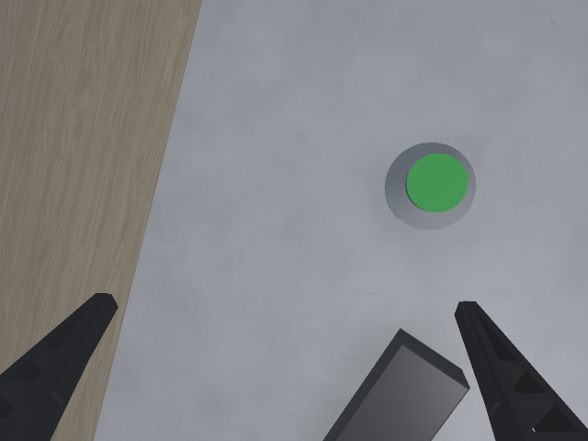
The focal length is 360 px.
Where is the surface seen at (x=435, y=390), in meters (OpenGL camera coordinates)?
(0.103, -0.123, -0.257)

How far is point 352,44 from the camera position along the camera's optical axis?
0.967 ft

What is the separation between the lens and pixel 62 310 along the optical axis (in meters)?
1.335

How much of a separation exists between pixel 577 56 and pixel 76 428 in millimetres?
1694

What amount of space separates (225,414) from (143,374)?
89mm

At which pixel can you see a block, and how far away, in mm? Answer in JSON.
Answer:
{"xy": [402, 395], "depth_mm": 263}

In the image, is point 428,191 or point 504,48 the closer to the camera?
point 428,191

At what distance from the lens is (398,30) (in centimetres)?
28.5

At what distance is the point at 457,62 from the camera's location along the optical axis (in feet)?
0.902

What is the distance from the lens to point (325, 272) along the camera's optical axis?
0.308 metres

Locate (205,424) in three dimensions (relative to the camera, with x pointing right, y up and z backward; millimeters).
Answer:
(-81, -189, -343)

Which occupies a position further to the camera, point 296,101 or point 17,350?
point 17,350

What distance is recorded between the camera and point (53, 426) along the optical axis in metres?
0.092

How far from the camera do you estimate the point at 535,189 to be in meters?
0.264

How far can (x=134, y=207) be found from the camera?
4.084 feet

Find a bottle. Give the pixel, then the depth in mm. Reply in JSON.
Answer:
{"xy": [430, 186], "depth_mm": 182}

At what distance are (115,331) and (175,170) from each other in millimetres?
1149

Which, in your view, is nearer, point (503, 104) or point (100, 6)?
point (503, 104)

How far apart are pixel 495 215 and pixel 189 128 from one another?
0.269 meters
